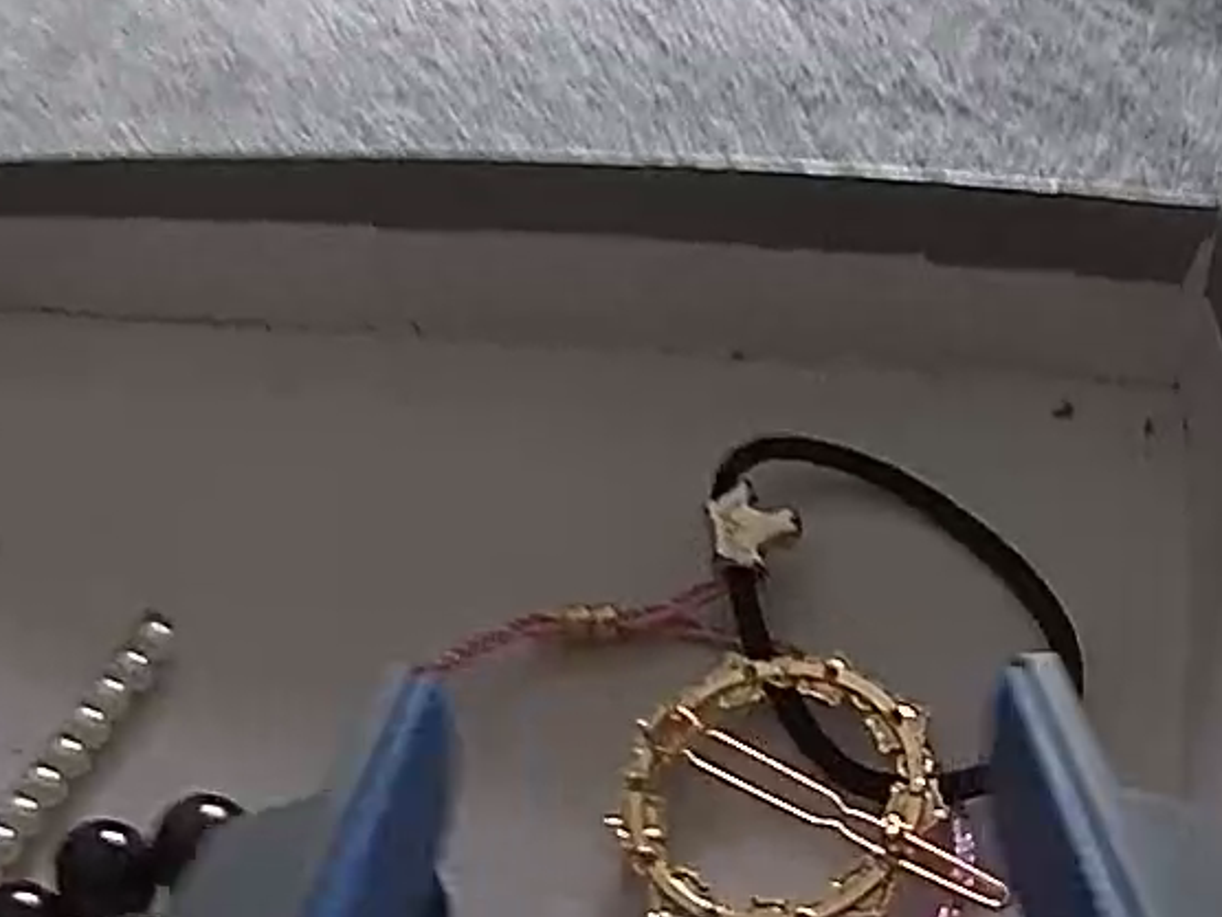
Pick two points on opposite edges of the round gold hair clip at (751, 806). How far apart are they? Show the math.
Real size ~ 3.9 cm
Edges: (626, 855), (927, 739)
Size in the image = sqrt((927 - 626)**2 + (855 - 739)**2) = 323 px
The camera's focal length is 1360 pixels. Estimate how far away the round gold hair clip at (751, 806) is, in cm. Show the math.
Distance from the camera = focal length * real size / size in the image = 1360 * 3.9 / 323 = 16.4 cm
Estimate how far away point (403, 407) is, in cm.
21.6
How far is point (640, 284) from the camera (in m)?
0.208
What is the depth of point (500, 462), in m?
0.205
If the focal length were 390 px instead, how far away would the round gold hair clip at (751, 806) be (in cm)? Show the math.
Distance from the camera = focal length * real size / size in the image = 390 * 3.9 / 323 = 4.7 cm
